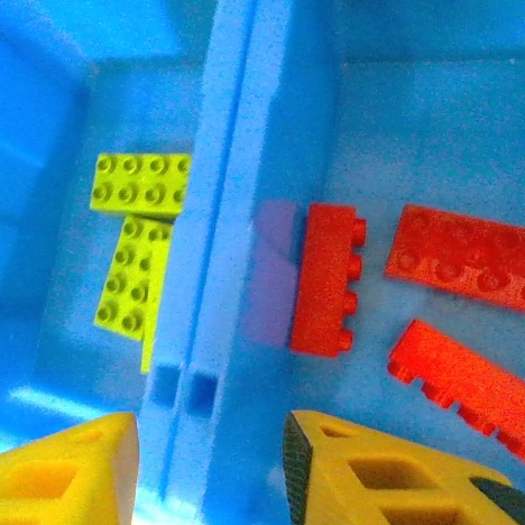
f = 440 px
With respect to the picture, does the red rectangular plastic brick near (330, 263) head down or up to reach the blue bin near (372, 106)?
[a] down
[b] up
[b]

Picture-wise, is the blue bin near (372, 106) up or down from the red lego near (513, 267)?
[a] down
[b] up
[b]

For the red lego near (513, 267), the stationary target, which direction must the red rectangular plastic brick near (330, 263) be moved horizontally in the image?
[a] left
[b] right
[b]

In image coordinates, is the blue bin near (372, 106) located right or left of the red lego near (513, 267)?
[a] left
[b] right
[a]

